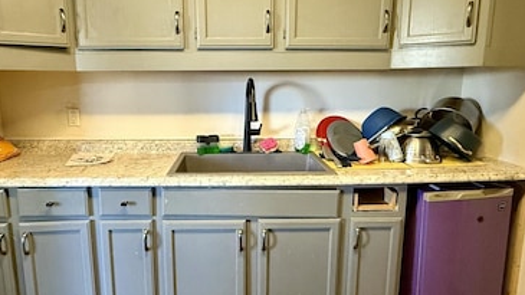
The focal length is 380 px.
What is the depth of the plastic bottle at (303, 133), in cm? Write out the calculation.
Edges: (304, 109), (301, 152)
True span ≈ 26.3 cm
Apparent span = √((304 - 301)² + (152 - 109)²) = 43 px
Distance = focal length · true span / apparent span = 380 · 26.3 / 43 = 232.4 cm
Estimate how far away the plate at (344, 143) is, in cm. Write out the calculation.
Edges: (342, 119), (342, 160)
True span ≈ 22.6 cm
Apparent span = 160 - 119 = 41 px
Distance = focal length · true span / apparent span = 380 · 22.6 / 41 = 209.5 cm
